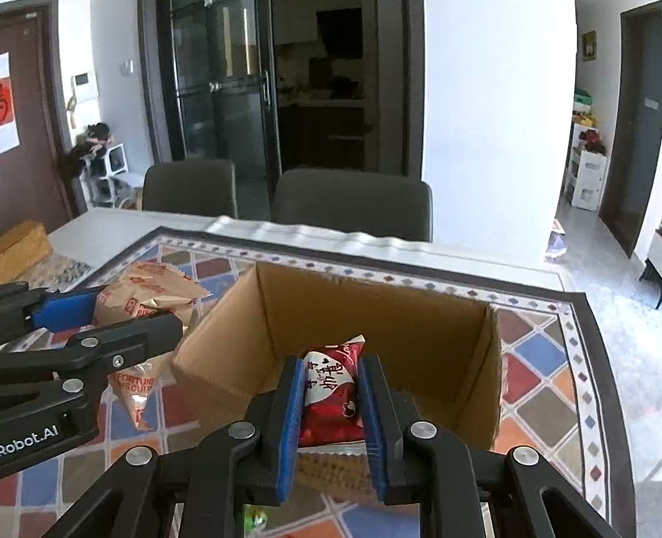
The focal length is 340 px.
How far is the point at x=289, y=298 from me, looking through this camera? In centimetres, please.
33.7 centimetres.
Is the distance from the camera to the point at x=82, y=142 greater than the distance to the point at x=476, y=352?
Yes.
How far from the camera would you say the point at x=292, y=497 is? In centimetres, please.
26.7 centimetres.
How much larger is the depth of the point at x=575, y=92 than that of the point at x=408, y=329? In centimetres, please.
240.1 centimetres.
